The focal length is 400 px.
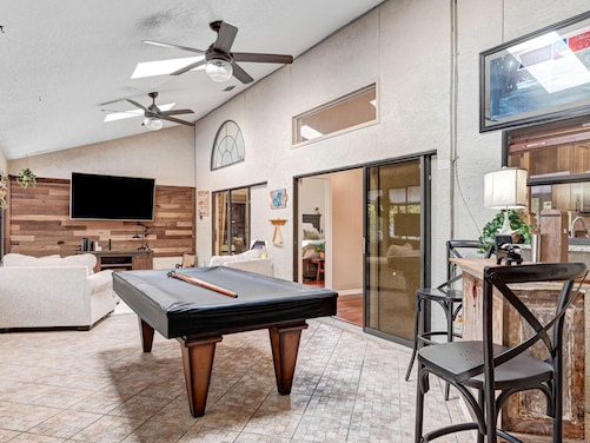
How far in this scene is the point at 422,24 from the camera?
13.2 feet

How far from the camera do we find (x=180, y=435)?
2341mm

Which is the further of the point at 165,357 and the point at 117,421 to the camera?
the point at 165,357

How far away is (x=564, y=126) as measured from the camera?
296cm

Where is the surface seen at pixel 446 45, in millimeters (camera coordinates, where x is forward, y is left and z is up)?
(3796, -1406, 1627)

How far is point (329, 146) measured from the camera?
17.3 feet

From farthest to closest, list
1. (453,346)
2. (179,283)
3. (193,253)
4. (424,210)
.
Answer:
(193,253)
(424,210)
(179,283)
(453,346)

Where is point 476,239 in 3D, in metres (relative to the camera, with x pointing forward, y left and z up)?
(3.52, -1.57, -0.16)

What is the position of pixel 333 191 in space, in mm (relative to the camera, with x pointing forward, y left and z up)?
(7348, -705, 540)

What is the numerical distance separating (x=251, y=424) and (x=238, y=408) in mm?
258

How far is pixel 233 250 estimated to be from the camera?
8105 mm

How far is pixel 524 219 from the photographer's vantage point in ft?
9.40

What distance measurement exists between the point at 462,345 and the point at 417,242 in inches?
96.3

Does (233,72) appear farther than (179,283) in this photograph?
Yes

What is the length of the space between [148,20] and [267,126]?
3.28 m

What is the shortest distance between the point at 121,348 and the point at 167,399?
59.3 inches

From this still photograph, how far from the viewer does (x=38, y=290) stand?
15.0 ft

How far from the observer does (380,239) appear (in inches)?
183

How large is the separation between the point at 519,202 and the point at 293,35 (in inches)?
144

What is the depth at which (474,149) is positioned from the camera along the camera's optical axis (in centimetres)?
356

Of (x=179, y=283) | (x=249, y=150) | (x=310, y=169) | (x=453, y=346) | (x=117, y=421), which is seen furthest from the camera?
(x=249, y=150)

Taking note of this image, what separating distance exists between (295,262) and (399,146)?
259cm
